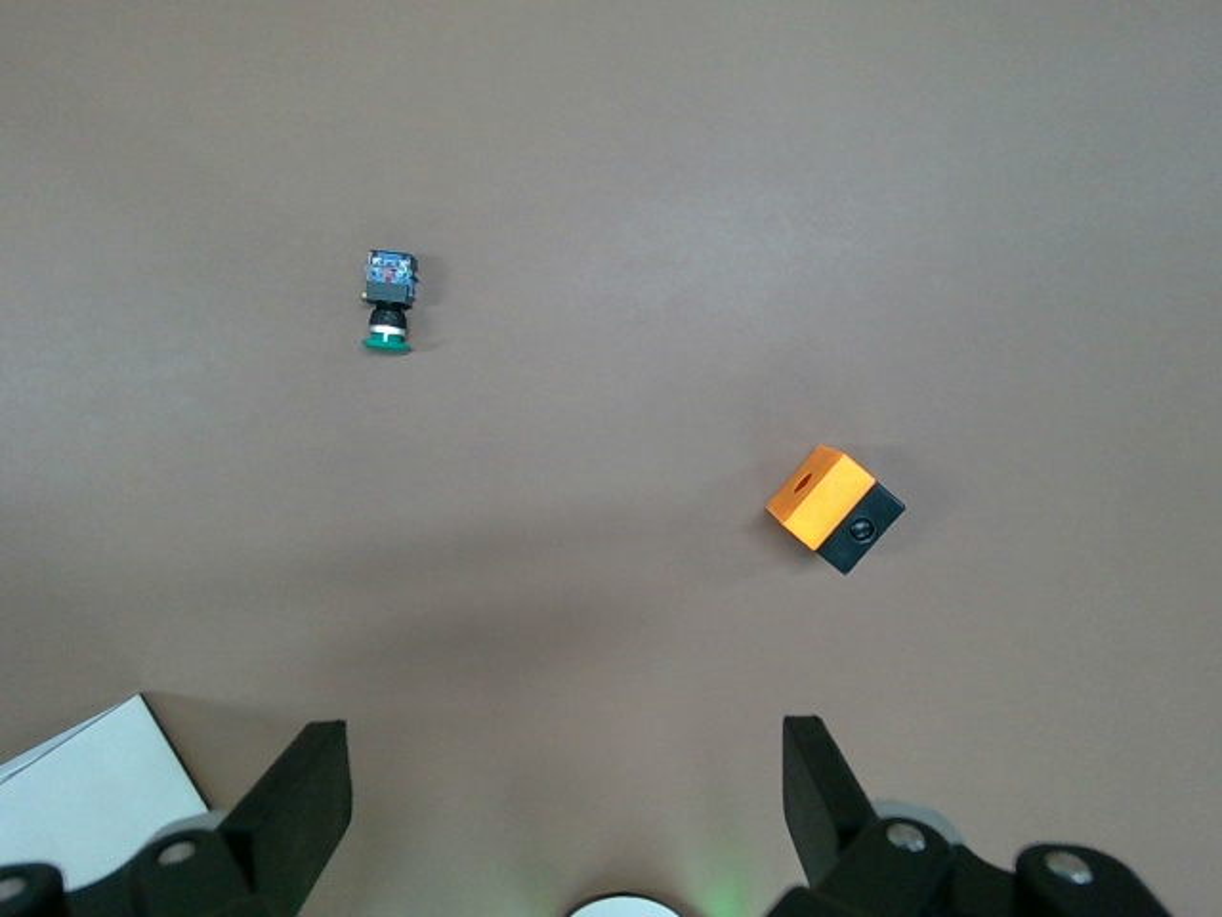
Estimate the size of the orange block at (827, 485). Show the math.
Real span ≈ 7.1 cm
Opposite edges: (791, 529), (851, 458)
Span in pixels = √((851 − 791)² + (529 − 458)²) = 93 px
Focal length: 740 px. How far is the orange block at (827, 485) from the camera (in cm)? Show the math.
Depth = focal length × real span / span in pixels = 740 × 7.1 / 93 = 56.5 cm
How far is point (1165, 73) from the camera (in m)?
0.59
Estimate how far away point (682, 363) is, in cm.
62.6
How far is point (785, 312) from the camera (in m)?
0.62
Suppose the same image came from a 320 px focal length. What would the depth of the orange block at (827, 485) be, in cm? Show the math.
Depth = focal length × real span / span in pixels = 320 × 7.1 / 93 = 24.4 cm
